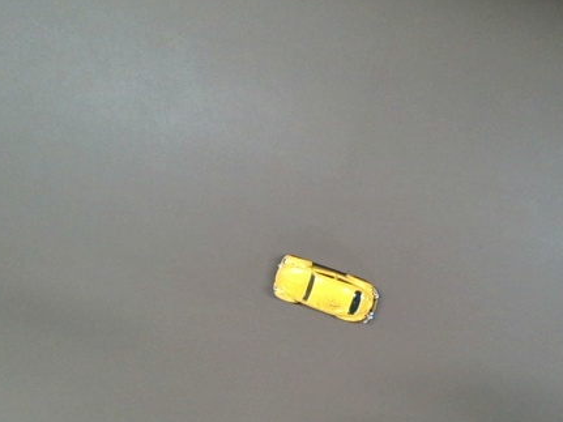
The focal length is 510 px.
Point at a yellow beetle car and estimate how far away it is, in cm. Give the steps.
Pixel: (320, 288)
Edges: (275, 273), (375, 306)
Size in pixels = sqrt((375 - 275)**2 + (306 - 273)**2) = 105 px
Real size ~ 10.9 cm
Distance from the camera = focal length * real size / size in pixels = 510 * 10.9 / 105 = 52.9 cm
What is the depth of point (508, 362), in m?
0.55
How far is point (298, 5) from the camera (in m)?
0.52
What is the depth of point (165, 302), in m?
0.56
